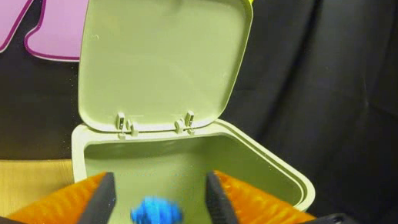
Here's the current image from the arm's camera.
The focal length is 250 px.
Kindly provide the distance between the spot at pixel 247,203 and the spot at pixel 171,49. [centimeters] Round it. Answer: 19 cm
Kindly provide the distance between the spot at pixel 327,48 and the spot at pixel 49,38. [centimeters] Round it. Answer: 68 cm
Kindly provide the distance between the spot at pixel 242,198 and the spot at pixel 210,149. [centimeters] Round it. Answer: 24 cm
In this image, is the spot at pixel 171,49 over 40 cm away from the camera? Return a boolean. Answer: False
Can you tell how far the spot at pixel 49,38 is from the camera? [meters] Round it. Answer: 0.31 m
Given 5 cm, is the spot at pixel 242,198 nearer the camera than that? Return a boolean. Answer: False
